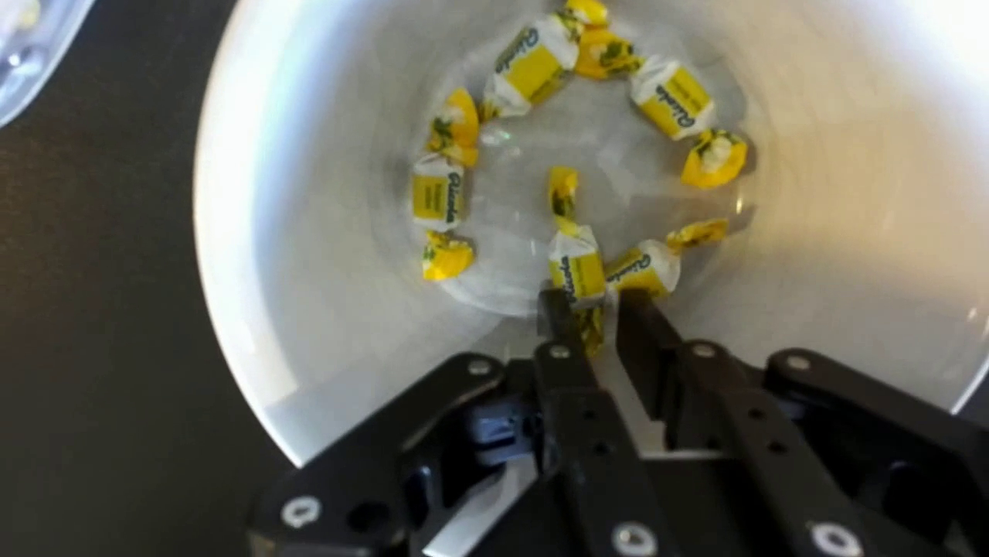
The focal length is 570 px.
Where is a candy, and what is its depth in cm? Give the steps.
Location: (437, 172)
Endpoints: (438, 153), (438, 230)
Size in pixels = 230 - 153 = 77 px
True size ≈ 2.1 cm
Depth = focal length · true size / size in pixels = 570 · 2.1 / 77 = 15.5 cm
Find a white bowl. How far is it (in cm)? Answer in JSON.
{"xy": [846, 275], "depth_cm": 14.9}
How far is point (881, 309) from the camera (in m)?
0.14
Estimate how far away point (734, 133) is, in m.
0.16
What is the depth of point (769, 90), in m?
0.15
